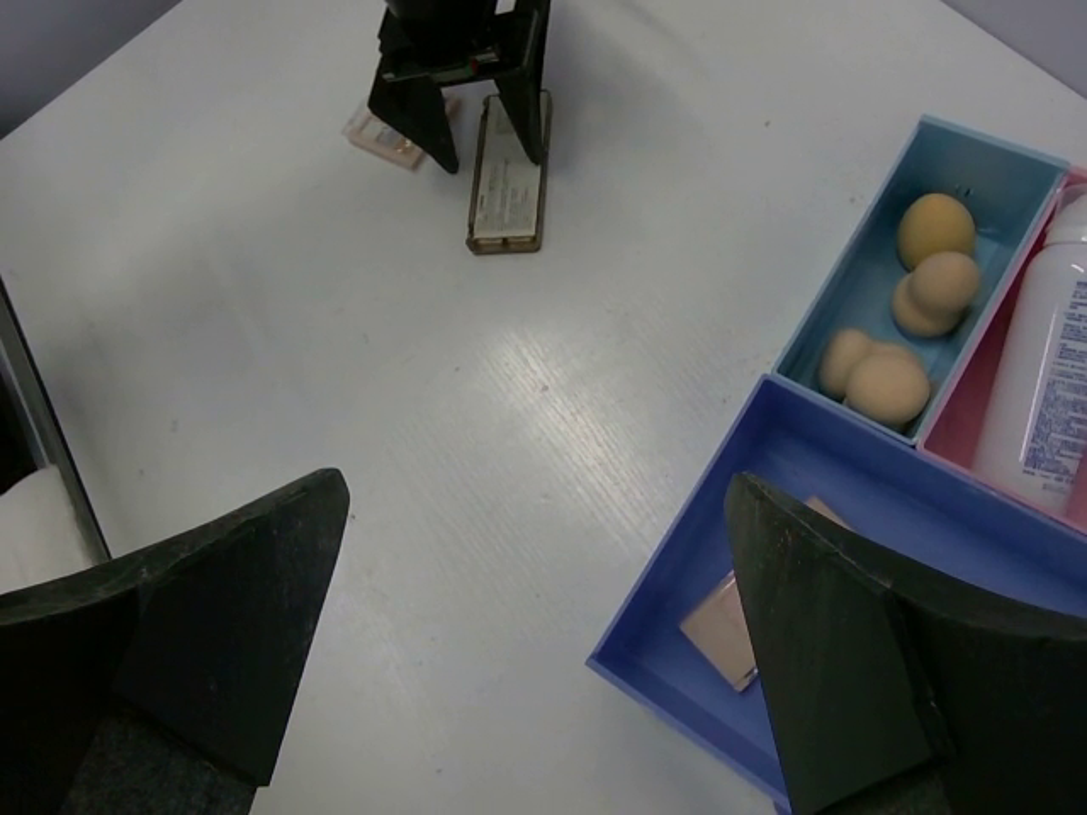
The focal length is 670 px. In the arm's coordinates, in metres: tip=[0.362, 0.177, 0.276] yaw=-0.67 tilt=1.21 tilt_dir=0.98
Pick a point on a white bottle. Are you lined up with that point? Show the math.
White bottle: pixel (1031, 440)
Where the gripper would land if it went straight down: (639, 575)
Gap right in the image ≈ 0.193 m
Gap up in the image ≈ 0.055 m
Image right, in the arm's axes = (cos(yaw), sin(yaw)) = (cos(-0.67), sin(-0.67)) = (0.784, -0.621)
Image up, in the arm's axes = (-sin(yaw), cos(yaw)) = (0.621, 0.784)
Move = gap right × image right + gap up × image up = 0.193 × (0.784, -0.621) + 0.055 × (0.621, 0.784) = (0.185, -0.077) m
Goal = tip + move = (0.362, 0.177) + (0.185, -0.077) = (0.547, 0.100) m
Length of the move = √(0.185² + (-0.077)²) = 0.200 m
Lined up (within 0.02 m)? 0.200 ≥ 0.02, so no
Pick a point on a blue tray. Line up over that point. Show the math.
Blue tray: pixel (790, 437)
Where the gripper would land if it went straight down: (639, 575)
Gap right in the image ≈ 0.091 m
Gap up in the image ≈ 0.076 m
Image right, in the arm's axes = (cos(yaw), sin(yaw)) = (cos(-0.67), sin(-0.67)) = (0.784, -0.621)
Image up, in the arm's axes = (-sin(yaw), cos(yaw)) = (0.621, 0.784)
Move = gap right × image right + gap up × image up = 0.091 × (0.784, -0.621) + 0.076 × (0.621, 0.784) = (0.119, 0.003) m
Goal = tip + move = (0.362, 0.177) + (0.119, 0.003) = (0.481, 0.180) m
Length of the move = √(0.119² + 0.003²) = 0.119 m
Lined up before moving (within 0.02 m)? 0.119 ≥ 0.02, so no
